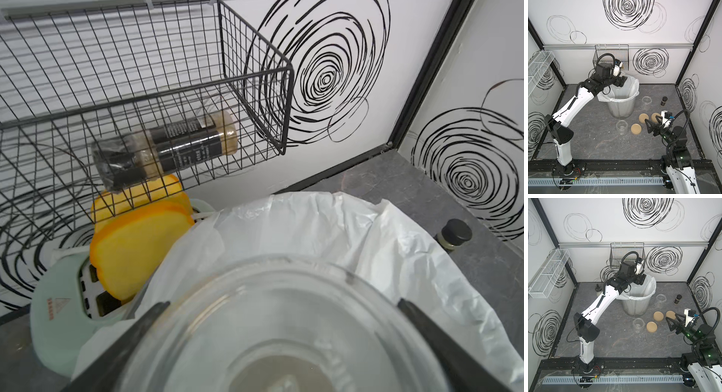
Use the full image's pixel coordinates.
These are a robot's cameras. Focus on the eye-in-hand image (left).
Q1. The distance from the gripper fingertips to the bottle seen at column 165, row 149 is what? [millimeters]
A1. Approximately 151mm.

